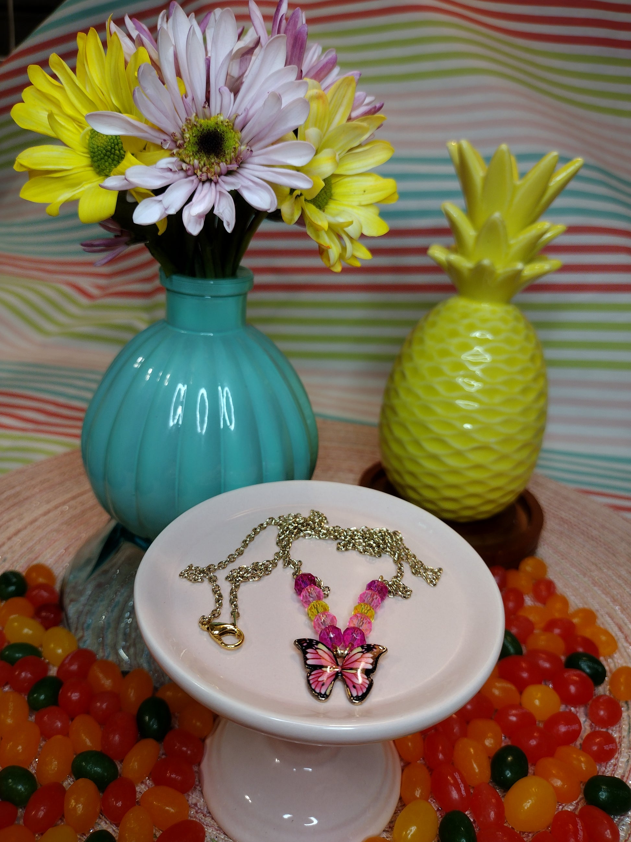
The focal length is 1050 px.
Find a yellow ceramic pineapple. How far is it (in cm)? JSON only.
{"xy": [477, 349], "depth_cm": 50.0}
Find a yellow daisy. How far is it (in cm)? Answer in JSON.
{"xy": [77, 133], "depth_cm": 39.0}
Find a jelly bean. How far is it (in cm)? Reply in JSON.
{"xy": [81, 805], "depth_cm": 38.0}
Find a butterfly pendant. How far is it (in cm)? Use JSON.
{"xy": [334, 669], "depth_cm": 35.8}
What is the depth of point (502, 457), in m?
0.507
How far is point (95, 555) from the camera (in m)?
0.487
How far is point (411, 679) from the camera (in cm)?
36.0
